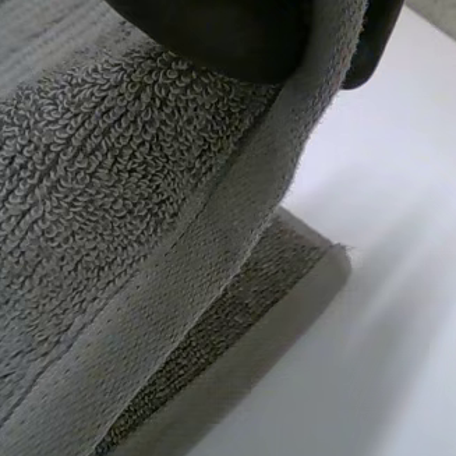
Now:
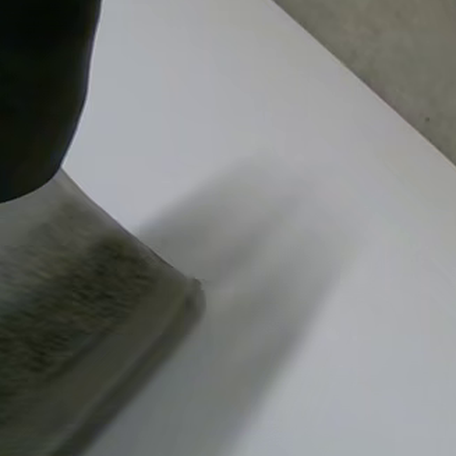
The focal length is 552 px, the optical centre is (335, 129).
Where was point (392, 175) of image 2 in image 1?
out of view
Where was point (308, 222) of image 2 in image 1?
[447, 204]
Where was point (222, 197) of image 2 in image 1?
[361, 182]
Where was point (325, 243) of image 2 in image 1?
out of view
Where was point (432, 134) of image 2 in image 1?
out of view
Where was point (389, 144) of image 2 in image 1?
out of view
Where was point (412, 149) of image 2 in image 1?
out of view
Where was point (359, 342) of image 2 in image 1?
out of view
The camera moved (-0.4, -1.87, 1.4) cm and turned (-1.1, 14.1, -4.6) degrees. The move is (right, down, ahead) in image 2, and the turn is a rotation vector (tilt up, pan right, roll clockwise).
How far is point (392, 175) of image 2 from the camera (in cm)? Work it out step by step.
Match in image 1: out of view, so can't triangulate
Estimated depth ≈ 54.9 cm
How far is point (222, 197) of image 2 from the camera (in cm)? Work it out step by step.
Match in image 1: (361, 182)
Lens distortion: small
Corrected for the turn = (361, 182) rotated by (1.1, -14.1, 4.6) degrees = (220, 169)
Disparity in y = 169 - 197 = -28 px
Pixels from centre = 169 - 129 = 40 px
Depth = (focal length * move down - pixels from centre * move ahead) / disparity = (552 * (-1.87) - 40 * 1.4) / (-28) = (-1032.24 - 56) / (-28) = -1088.24 / (-28) = 38.9 cm
